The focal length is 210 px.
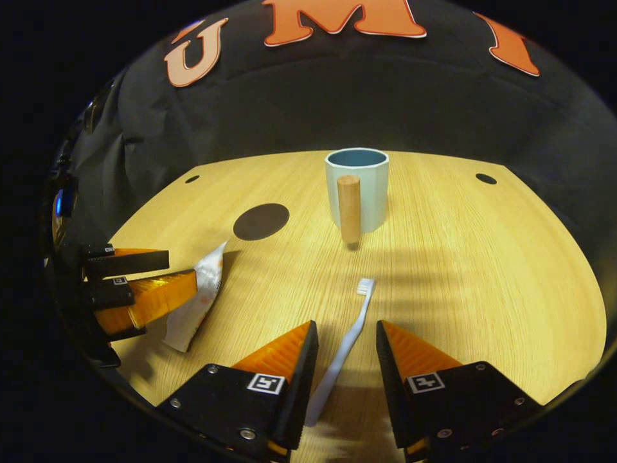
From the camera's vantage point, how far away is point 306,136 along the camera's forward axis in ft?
1.667

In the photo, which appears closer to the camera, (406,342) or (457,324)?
(406,342)

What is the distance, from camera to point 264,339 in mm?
170

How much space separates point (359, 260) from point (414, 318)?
0.096 meters

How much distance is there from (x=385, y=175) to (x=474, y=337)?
0.717 feet

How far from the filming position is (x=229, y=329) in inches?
7.19

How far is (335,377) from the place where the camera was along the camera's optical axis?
12.6cm

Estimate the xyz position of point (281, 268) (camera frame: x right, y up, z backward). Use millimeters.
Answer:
(-32, -49, -237)

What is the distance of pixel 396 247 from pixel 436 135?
395mm

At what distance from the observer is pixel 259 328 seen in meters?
0.180

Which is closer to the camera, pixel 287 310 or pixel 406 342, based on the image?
pixel 406 342

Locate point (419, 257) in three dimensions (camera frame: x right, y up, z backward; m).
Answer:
(0.126, -0.034, -0.209)

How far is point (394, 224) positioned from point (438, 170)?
239mm

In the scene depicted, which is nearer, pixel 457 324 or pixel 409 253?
pixel 457 324

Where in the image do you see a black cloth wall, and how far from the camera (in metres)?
[380, 109], 0.383 metres

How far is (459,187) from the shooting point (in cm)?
30.2

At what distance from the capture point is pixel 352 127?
0.450 m

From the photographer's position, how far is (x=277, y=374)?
0.078 metres
